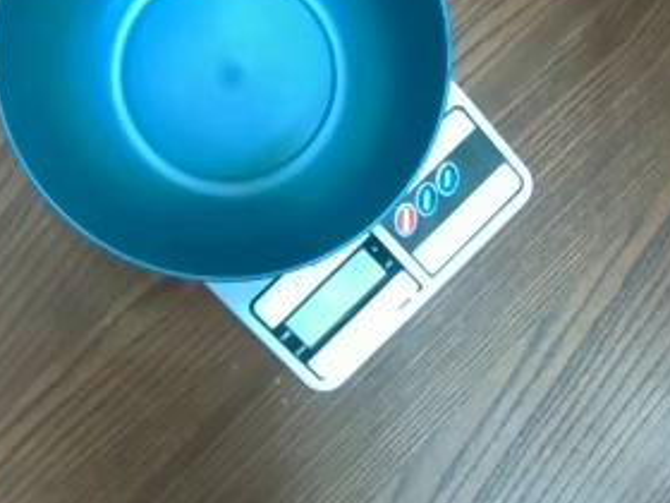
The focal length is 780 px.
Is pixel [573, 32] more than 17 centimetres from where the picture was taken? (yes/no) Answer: Yes
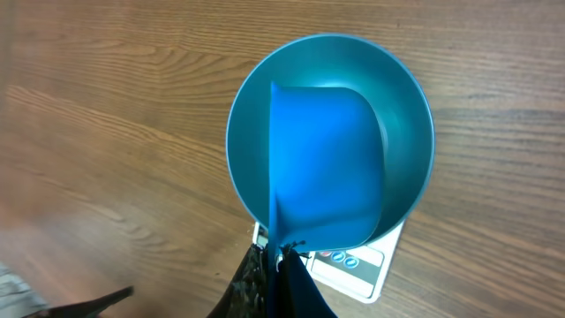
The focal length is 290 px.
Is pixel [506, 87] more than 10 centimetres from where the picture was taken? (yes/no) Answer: Yes
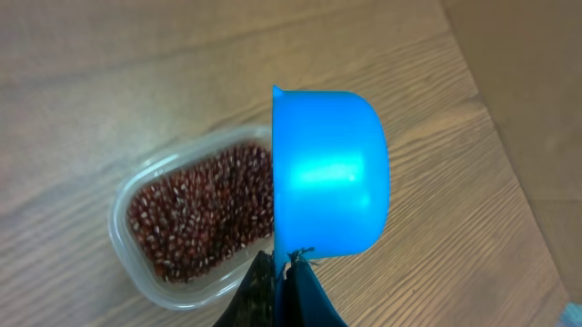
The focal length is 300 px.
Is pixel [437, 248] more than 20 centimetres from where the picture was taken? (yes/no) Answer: Yes
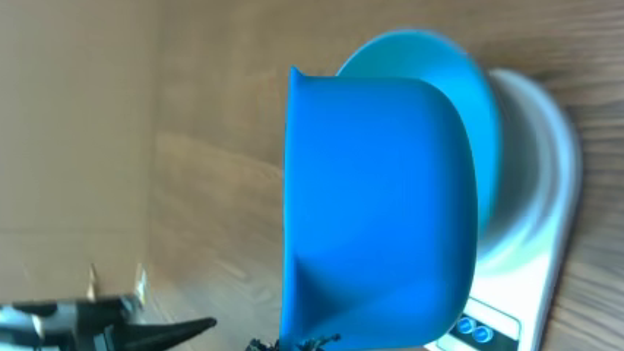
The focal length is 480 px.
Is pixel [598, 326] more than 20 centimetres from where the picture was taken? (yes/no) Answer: Yes
